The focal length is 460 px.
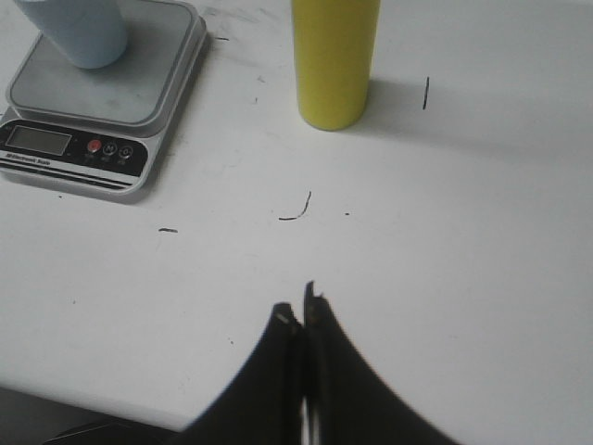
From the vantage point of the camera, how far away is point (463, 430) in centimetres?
30.2

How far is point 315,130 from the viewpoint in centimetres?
41.3

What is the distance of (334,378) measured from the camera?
78 mm

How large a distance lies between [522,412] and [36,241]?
1.264 feet

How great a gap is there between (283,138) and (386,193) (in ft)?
0.344

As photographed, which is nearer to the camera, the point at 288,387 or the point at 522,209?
the point at 288,387

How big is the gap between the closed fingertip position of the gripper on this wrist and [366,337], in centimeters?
22.9

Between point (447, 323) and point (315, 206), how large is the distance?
0.135 m

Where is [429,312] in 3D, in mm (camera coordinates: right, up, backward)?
(100, -74, -337)

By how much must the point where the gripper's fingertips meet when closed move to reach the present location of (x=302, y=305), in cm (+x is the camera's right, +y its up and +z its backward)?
(0.4, -3.9, -22.9)

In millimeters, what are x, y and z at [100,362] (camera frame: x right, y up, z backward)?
(-140, -109, -334)

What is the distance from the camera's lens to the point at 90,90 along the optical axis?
1.296 feet

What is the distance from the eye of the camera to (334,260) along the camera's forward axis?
1.180 ft

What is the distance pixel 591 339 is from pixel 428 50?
287 mm

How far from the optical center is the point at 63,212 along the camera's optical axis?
1.273ft

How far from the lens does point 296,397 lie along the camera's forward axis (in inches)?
3.22

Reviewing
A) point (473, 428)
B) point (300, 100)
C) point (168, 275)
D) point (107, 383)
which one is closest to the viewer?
point (473, 428)

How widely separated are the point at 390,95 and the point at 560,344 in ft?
0.807

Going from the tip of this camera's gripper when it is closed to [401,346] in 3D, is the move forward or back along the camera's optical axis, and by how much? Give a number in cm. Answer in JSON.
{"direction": "forward", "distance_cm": 21.1}

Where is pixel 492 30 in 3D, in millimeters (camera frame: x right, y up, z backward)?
(196, 178, -453)

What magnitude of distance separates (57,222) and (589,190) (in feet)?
1.436

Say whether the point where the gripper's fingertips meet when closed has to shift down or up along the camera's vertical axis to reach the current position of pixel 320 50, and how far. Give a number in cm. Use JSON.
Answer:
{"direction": "up", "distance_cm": 14.4}

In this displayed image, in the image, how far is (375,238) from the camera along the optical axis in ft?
1.199

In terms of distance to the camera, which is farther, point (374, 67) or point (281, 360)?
point (374, 67)

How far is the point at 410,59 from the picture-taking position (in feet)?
1.452

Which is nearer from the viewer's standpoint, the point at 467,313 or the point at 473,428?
the point at 473,428

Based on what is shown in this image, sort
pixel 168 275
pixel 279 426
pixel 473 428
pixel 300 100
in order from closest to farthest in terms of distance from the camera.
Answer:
pixel 279 426, pixel 473 428, pixel 168 275, pixel 300 100
